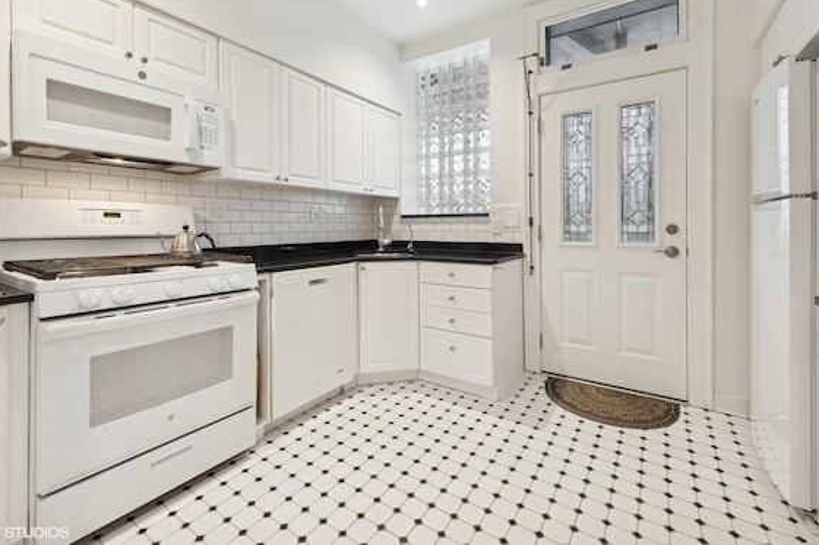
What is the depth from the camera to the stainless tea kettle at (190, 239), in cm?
205.3
